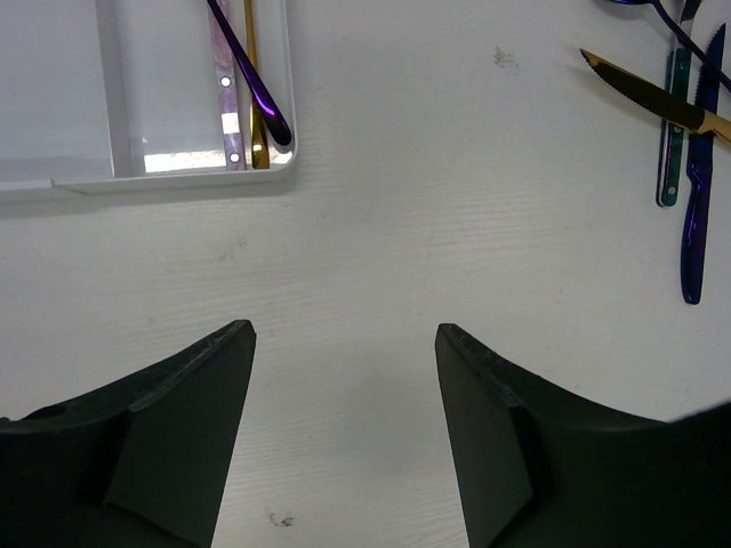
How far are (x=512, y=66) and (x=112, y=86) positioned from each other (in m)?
0.263

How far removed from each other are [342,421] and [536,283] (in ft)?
0.559

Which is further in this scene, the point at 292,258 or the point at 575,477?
the point at 292,258

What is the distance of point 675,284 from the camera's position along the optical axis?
1.125 feet

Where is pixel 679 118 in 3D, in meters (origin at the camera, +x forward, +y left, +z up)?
(0.326, -0.235, 0.120)

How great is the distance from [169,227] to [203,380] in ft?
0.671

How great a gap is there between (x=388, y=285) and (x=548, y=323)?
0.407 feet

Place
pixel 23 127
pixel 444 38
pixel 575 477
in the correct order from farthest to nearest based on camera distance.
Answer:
1. pixel 444 38
2. pixel 23 127
3. pixel 575 477

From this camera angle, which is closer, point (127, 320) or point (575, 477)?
point (575, 477)

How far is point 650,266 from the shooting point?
339mm

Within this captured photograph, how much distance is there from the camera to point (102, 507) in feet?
0.215

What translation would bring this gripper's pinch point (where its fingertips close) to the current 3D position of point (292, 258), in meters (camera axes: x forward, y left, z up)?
(0.146, 0.040, 0.032)

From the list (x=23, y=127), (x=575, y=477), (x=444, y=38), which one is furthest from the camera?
(x=444, y=38)

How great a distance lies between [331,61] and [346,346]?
19.0 cm

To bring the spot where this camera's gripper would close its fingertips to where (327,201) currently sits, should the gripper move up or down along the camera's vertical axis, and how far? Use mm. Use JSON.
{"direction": "up", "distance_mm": 70}

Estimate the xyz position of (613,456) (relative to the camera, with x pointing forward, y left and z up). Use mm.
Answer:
(47, -27, -19)

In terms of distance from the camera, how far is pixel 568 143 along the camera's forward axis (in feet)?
1.057

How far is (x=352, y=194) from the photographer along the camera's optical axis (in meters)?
0.299

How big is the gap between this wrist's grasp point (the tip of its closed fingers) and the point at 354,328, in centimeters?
15.6

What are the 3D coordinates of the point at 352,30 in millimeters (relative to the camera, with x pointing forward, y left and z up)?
(294, 6, 166)

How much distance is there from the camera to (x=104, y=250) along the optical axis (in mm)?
277

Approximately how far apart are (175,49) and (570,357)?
0.343 m

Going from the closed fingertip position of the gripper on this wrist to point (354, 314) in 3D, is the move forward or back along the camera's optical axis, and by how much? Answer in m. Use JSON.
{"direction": "forward", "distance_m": 0.155}

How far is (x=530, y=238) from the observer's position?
0.321 meters

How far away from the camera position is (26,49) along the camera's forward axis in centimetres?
26.0

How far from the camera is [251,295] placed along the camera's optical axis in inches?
11.51
